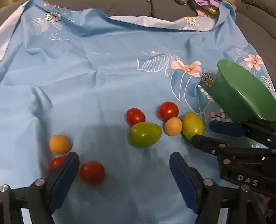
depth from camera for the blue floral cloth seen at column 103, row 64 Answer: 24.6 cm.
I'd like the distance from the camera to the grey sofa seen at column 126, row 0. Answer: 42.0 cm.
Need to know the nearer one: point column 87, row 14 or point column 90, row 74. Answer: Point column 90, row 74.
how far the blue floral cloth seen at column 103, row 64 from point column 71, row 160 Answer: 19.9 cm.
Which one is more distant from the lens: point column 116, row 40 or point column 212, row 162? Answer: Point column 116, row 40.
